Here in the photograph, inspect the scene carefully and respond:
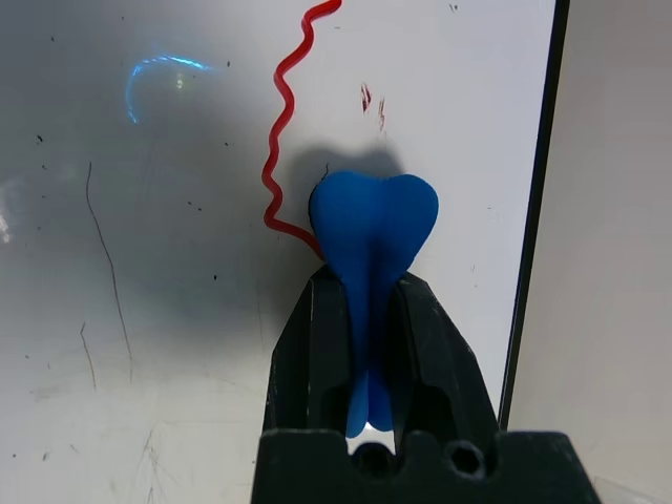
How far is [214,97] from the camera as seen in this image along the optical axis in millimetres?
108

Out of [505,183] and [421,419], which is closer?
[421,419]

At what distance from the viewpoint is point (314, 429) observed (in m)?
0.070

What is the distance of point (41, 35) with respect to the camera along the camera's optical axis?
96 mm

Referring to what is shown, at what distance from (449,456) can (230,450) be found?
0.095 meters

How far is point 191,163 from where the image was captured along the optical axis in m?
0.111

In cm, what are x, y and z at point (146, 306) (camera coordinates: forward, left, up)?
(11.7, 5.2, -1.6)

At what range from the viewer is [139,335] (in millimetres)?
119

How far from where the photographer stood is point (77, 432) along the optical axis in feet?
0.398

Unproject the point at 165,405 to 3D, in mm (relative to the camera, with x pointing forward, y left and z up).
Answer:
(126, 50, -47)

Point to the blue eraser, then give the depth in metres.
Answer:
[375,225], 0.108 metres

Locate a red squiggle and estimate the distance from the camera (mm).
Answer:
[275,139], 114 mm

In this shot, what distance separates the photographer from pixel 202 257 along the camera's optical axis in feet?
0.386

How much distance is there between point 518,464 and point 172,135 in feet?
0.342

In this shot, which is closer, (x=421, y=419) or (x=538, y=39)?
(x=421, y=419)

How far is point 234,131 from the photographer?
0.365 feet

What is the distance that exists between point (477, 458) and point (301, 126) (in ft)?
0.295

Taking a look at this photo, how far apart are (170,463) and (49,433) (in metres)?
0.036
